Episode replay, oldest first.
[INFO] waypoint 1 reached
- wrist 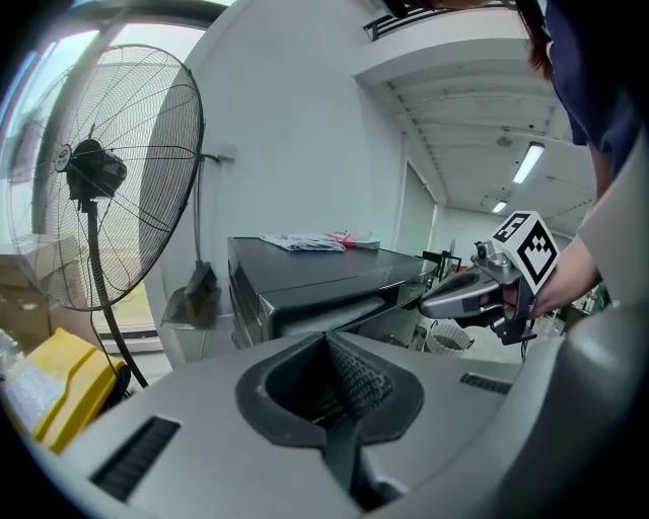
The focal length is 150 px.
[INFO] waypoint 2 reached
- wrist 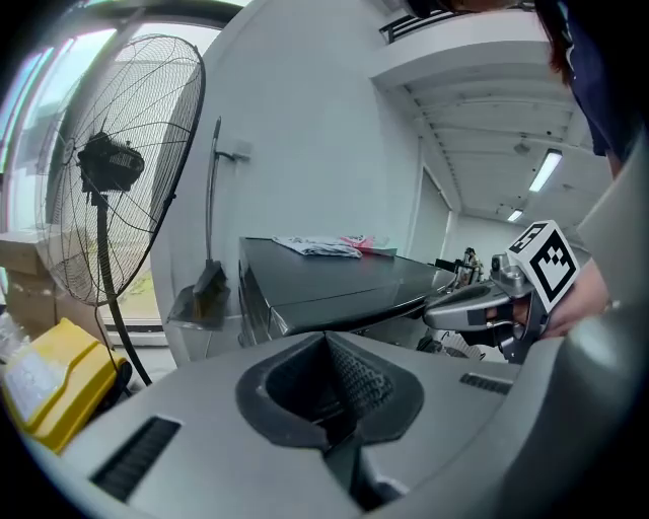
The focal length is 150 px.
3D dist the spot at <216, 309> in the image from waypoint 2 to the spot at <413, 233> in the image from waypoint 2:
2253 millimeters
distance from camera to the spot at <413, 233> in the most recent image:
1925 millimeters
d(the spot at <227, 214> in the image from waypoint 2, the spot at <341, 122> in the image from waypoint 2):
981 millimeters
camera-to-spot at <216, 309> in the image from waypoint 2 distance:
541 millimeters
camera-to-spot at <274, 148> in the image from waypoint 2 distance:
694 millimeters
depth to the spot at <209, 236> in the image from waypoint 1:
644 millimeters
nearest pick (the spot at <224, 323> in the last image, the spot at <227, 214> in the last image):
The spot at <224, 323> in the last image
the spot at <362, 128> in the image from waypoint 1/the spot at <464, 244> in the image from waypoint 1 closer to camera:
The spot at <362, 128> in the image from waypoint 1
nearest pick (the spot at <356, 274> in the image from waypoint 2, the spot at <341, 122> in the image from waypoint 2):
The spot at <356, 274> in the image from waypoint 2
